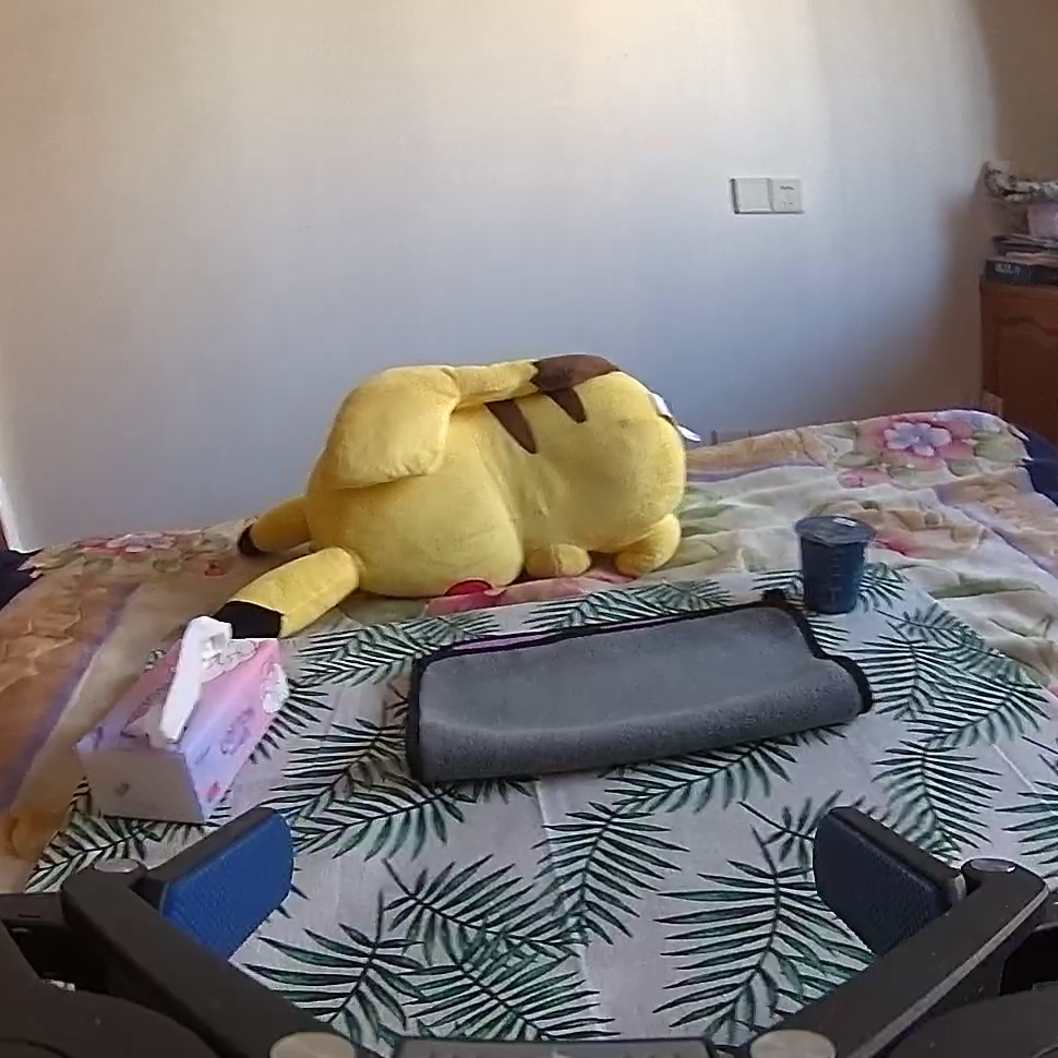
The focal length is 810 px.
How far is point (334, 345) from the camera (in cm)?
166.1
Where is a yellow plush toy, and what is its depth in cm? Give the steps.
Pixel: (493, 473)
Endpoints: (423, 367), (459, 583)
Size in the image = sqrt((459 - 423)^2 + (583 - 367)^2) = 219 px
True size ≈ 21.8 cm
Depth = focal length * true size / size in the image = 810 * 21.8 / 219 = 80.6 cm
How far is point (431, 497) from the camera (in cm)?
74.8
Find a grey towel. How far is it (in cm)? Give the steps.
Pixel: (578, 700)
Endpoints: (407, 724), (849, 661)
Size in the image = sqrt((849 - 407)^2 + (724 - 661)^2) = 446 px
True size ≈ 28.7 cm
Depth = focal length * true size / size in the image = 810 * 28.7 / 446 = 52.1 cm
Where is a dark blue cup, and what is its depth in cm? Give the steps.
Pixel: (832, 543)
Endpoints: (834, 516), (834, 613)
Size in the image = 613 - 516 = 97 px
True size ≈ 8.1 cm
Depth = focal length * true size / size in the image = 810 * 8.1 / 97 = 67.6 cm
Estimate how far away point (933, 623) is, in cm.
61.5
